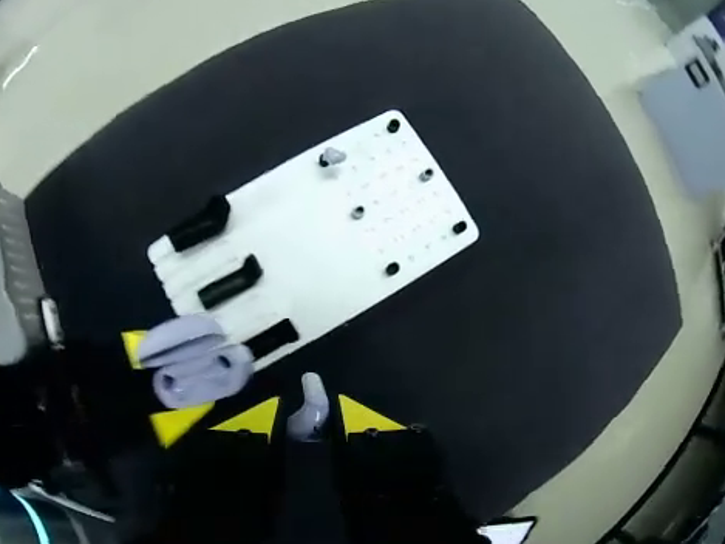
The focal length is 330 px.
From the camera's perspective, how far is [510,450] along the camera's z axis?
0.31 meters

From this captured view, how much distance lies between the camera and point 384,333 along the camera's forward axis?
0.30 m

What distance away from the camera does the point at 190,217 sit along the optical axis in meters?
0.29

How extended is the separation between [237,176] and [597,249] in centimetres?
43.6

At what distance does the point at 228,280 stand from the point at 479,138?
30.3 cm

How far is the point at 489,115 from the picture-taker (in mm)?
337

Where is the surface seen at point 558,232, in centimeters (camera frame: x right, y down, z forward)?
(23.5, -4.8, 33.7)

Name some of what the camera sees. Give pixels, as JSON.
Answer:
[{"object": "small earbud", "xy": [305, 414]}]

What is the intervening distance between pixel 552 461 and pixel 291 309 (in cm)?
38.1

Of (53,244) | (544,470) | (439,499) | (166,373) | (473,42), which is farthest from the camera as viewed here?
(473,42)

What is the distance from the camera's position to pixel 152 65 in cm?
29.4

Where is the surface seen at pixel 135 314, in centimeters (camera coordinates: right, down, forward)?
(-23.0, 4.2, 27.4)

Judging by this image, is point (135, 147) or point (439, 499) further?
point (135, 147)

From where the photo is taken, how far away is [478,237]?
0.32 m

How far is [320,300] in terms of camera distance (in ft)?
0.96

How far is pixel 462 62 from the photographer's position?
34.1 cm

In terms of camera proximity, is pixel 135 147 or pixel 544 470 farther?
pixel 544 470

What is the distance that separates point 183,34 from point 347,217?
346 mm
